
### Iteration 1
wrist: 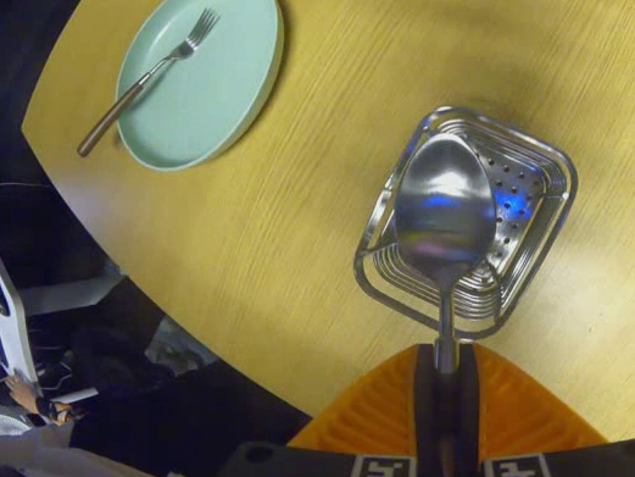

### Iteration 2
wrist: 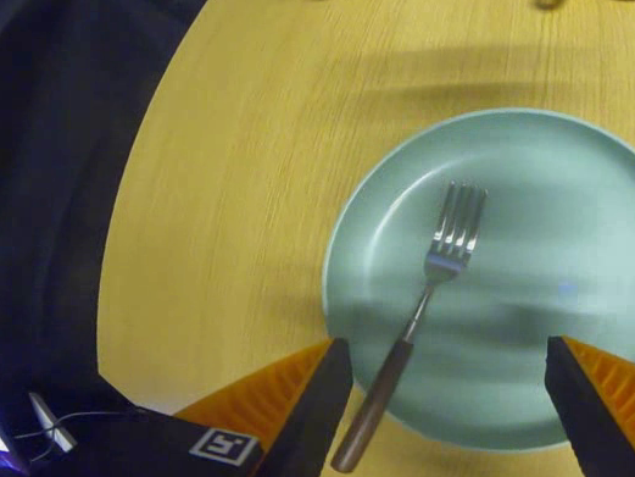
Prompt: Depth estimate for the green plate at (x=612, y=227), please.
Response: Roughly 16.8 cm.

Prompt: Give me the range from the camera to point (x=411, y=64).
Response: 26.0 cm, roughly.

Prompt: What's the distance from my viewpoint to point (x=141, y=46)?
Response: 69.0 cm.

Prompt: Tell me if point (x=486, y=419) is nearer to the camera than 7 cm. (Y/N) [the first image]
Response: N.

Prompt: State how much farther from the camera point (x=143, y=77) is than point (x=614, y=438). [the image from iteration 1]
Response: It's 13.4 cm deeper.

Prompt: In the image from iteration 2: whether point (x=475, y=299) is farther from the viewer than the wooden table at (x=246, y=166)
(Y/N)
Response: N.

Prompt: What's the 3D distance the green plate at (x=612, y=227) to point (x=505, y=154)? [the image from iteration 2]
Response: My estimate is 7.8 cm.

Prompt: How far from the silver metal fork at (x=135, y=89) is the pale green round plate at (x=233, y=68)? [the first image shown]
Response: Close to 11.2 cm.

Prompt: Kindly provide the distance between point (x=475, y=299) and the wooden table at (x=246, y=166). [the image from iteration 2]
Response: Looks like 21.6 cm.

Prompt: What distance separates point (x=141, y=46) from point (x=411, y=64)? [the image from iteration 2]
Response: 69.1 cm

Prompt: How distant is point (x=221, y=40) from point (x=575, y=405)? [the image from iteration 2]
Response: Somewhere around 47.9 cm.

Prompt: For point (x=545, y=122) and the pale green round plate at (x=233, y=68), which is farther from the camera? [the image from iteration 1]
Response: the pale green round plate at (x=233, y=68)

